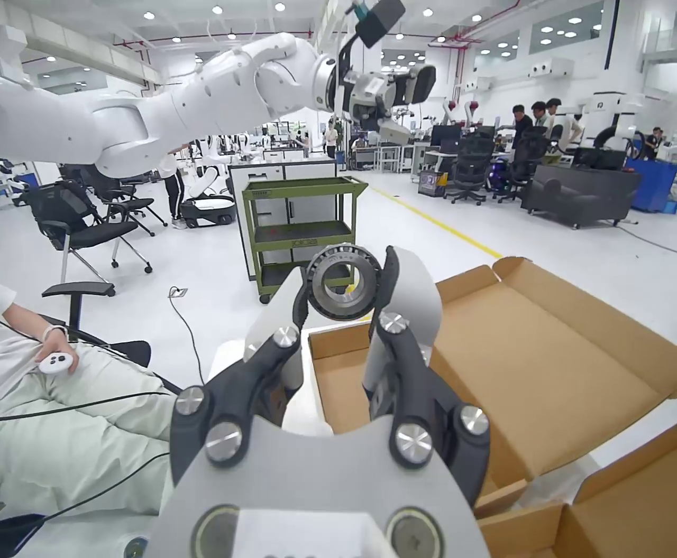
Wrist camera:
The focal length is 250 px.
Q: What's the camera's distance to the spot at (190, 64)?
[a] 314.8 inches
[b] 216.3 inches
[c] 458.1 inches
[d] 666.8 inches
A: b
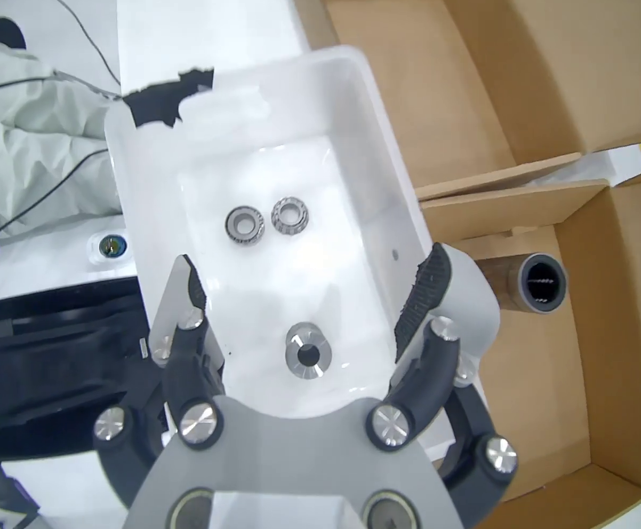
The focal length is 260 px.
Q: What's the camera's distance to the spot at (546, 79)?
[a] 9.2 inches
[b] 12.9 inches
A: a
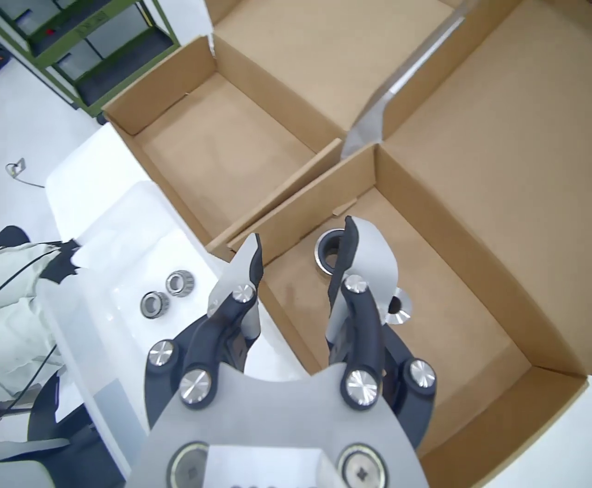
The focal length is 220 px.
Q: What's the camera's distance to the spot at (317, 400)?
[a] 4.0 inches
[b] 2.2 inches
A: b
